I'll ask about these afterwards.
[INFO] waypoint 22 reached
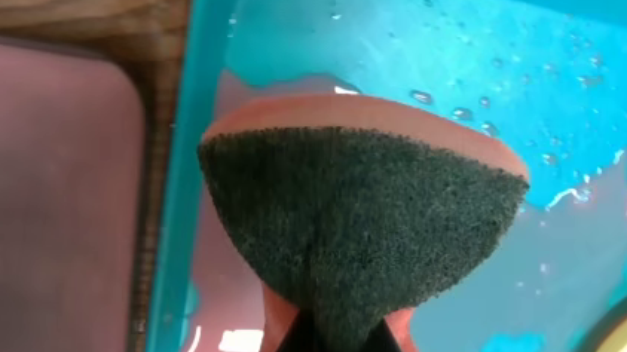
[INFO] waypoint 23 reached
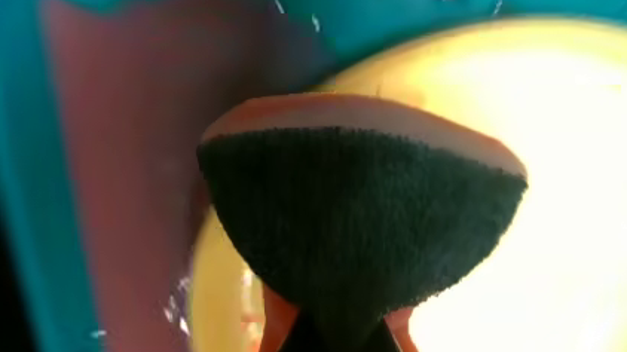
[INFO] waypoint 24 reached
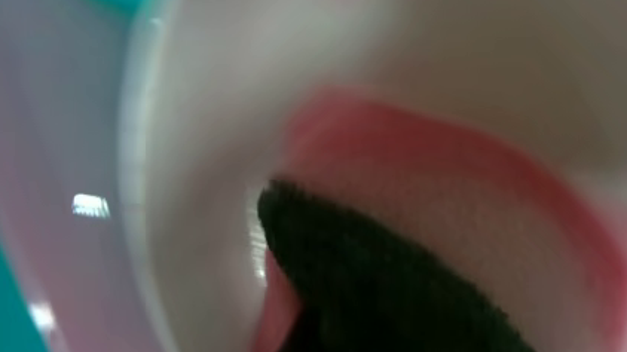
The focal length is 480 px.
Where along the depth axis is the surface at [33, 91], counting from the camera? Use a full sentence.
The camera is separated from the surface at [33, 91] by 10.2 centimeters.
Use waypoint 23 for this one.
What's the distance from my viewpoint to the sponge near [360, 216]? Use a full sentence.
The estimated depth of the sponge near [360, 216] from the camera is 7.8 centimeters.
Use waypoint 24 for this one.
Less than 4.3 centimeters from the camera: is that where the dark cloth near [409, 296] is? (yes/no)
no
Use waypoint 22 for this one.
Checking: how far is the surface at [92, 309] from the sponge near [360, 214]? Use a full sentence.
The sponge near [360, 214] lies at a distance from the surface at [92, 309] of about 20.3 centimeters.
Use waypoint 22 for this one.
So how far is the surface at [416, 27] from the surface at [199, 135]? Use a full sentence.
The vector from the surface at [416, 27] to the surface at [199, 135] has a length of 10.7 centimeters.
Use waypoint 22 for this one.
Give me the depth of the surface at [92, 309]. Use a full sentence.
Seen from the camera, the surface at [92, 309] lies at a depth of 24.0 centimeters.
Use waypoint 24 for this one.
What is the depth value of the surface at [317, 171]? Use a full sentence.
The surface at [317, 171] has a depth from the camera of 8.8 centimeters.
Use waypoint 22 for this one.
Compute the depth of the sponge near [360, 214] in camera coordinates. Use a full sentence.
The distance from the camera to the sponge near [360, 214] comes out to 8.3 centimeters.
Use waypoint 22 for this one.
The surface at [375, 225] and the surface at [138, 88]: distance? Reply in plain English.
Straight-line distance, the surface at [375, 225] to the surface at [138, 88]: 16.5 centimeters.
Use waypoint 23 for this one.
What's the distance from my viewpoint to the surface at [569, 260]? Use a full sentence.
The range from the camera to the surface at [569, 260] is 16.1 centimeters.
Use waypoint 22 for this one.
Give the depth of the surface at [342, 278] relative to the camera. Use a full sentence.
The photo places the surface at [342, 278] at a depth of 8.4 centimeters.
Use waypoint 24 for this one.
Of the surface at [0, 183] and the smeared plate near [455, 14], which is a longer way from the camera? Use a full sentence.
When the surface at [0, 183] and the smeared plate near [455, 14] are compared by camera distance, the farther is the surface at [0, 183].
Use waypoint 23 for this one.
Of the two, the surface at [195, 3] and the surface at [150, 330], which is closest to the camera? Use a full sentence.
Depth-wise, of the surface at [195, 3] and the surface at [150, 330], the nearer is the surface at [195, 3].
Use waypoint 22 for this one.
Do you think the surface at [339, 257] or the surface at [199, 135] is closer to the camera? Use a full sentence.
Of the surface at [339, 257] and the surface at [199, 135], the camera is closer to the surface at [339, 257].
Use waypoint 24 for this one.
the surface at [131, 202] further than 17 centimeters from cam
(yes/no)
no
